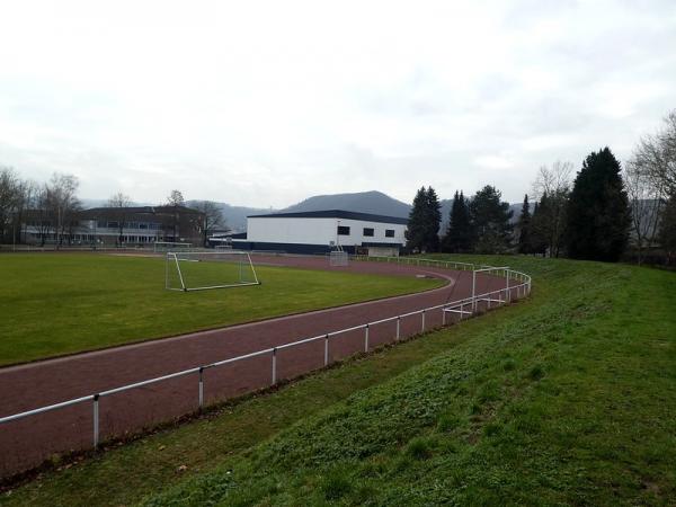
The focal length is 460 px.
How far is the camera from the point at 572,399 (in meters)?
7.15

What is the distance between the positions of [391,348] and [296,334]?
4139 mm

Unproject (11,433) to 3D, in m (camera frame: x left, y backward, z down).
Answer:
(6.19, -8.77, 3.41)

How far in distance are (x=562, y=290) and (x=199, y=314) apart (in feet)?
78.7

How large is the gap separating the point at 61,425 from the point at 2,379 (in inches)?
175

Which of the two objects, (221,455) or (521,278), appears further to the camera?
(521,278)

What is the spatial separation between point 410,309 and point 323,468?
18558 mm

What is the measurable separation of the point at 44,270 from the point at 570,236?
177 feet

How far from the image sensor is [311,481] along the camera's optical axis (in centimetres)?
588

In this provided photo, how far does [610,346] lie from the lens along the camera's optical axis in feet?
33.8

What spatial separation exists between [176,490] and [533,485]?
4611 mm

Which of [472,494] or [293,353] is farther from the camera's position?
[293,353]

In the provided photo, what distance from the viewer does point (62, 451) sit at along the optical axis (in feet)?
26.3

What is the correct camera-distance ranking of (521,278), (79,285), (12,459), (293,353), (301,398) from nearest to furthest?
(12,459) → (301,398) → (293,353) → (79,285) → (521,278)

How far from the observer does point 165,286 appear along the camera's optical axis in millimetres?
31234

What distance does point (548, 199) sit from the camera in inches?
2542

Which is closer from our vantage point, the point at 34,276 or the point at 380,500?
the point at 380,500

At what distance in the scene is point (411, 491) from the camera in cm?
502

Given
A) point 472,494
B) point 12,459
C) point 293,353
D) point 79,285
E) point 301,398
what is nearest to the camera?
point 472,494

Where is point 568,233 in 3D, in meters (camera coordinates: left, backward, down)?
(-27.14, -54.41, -2.32)

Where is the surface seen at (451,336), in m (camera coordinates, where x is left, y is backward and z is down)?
(-4.23, -17.25, 3.09)

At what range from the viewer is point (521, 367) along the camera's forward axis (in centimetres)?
907

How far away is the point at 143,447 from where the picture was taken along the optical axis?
8.18 metres
